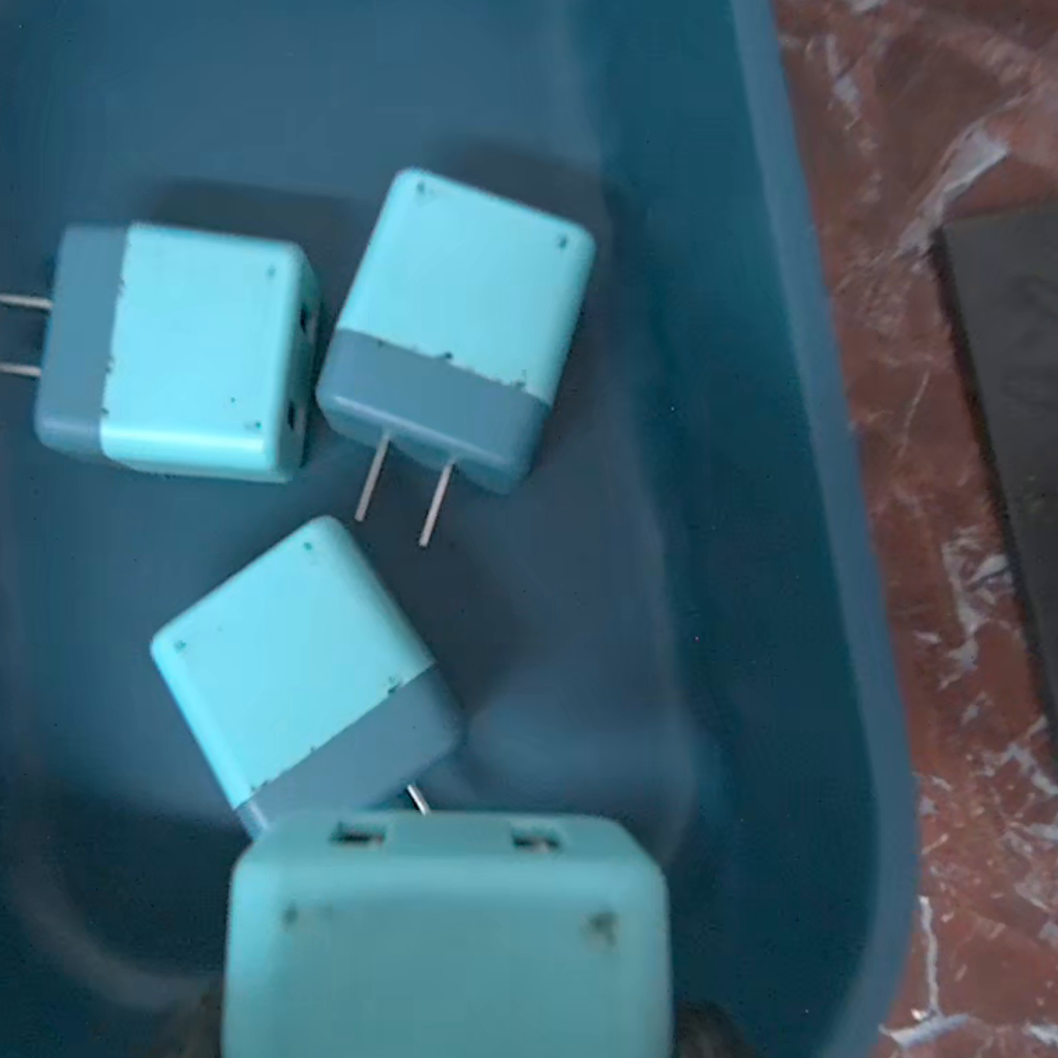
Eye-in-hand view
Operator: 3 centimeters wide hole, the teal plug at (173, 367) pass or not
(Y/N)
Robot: N
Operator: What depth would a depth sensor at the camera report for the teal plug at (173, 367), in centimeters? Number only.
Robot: 17.1
